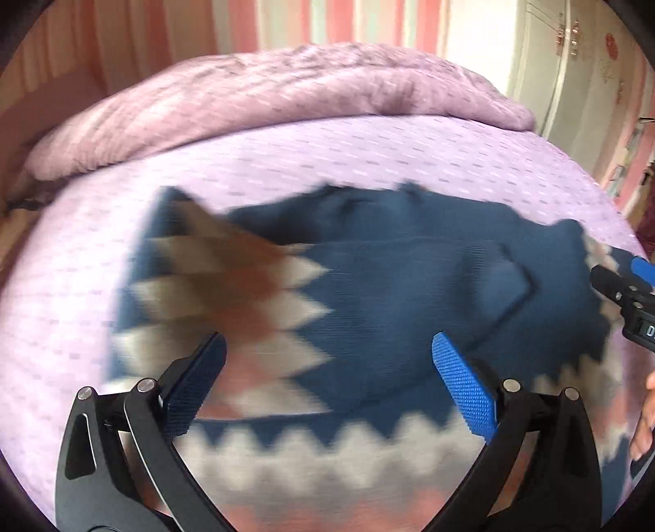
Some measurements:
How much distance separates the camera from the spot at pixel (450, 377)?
8.9 cm
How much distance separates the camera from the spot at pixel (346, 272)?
23.3 cm
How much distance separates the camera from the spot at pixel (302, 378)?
16.7 cm
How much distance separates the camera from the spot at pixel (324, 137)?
44.2 cm
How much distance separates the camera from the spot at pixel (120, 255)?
27.1 cm
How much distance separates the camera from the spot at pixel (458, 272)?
22.8 cm
